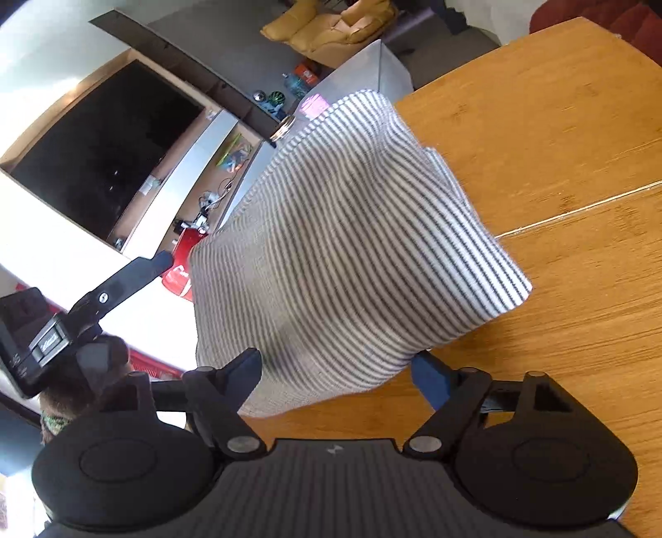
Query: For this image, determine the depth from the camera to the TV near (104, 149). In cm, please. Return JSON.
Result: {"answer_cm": 160.0}
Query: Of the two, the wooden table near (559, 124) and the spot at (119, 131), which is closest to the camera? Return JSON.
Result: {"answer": "wooden table near (559, 124)"}
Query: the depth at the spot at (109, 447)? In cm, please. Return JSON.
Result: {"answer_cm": 4.4}
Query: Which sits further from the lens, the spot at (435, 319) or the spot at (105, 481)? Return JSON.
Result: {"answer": "spot at (435, 319)"}
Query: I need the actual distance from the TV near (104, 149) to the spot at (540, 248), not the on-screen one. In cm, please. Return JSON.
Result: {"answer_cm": 246.4}
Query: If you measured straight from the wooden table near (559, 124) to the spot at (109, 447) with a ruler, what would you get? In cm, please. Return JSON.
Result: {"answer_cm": 27.1}
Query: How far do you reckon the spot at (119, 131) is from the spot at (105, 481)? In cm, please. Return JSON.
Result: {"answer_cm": 256.8}
